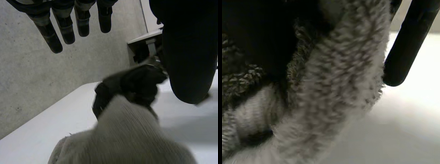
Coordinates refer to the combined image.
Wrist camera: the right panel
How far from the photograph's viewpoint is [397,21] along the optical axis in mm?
627

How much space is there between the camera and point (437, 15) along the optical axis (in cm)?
57.8

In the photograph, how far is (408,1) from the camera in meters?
0.59

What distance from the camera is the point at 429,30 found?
597 mm
